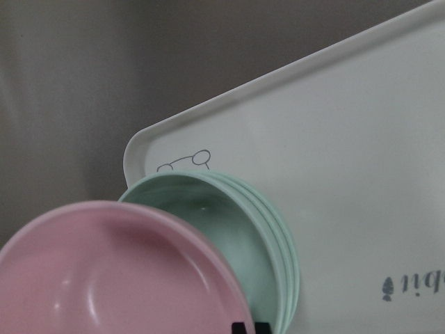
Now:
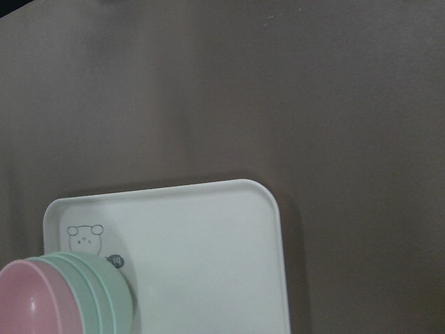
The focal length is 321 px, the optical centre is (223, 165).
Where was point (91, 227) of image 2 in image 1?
[192, 157]
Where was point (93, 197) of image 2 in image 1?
[190, 113]
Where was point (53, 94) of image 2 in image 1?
[106, 9]
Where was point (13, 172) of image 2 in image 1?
[68, 125]
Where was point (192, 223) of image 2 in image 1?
[354, 100]
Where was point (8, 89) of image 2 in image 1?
[44, 26]
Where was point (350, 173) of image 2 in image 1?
out of view
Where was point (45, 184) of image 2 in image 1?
[115, 124]
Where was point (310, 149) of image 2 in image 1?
out of view
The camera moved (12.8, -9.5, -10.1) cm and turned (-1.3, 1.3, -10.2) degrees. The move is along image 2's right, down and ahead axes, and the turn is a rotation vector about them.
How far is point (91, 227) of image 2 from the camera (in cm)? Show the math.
Match in image 1: (192, 157)
Lens distortion: small
Corrected for the turn = (192, 157) rotated by (1.3, -1.3, 10.2) degrees = (187, 144)
Parallax in x = 187 - 91 = 96 px
Pixels from centre = 187 - 223 = -36 px
Depth = (focal length × move right - pixels from centre × move ahead) / parallax = (321 × 12.8 - (-36) × (-10.1)) / 96 = (4108.8 - 363.6) / 96 = 3745.2 / 96 = 39.0 cm
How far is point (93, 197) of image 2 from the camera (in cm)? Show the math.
Match in image 1: (190, 113)
Lens distortion: small
Corrected for the turn = (190, 113) rotated by (1.3, -1.3, 10.2) degrees = (193, 100)
Parallax in x = 193 - 93 = 100 px
Pixels from centre = 193 - 223 = -30 px
Depth = (focal length × move right - pixels from centre × move ahead) / parallax = (321 × 12.8 - (-30) × (-10.1)) / 100 = (4108.8 - 303) / 100 = 3805.8 / 100 = 38.1 cm
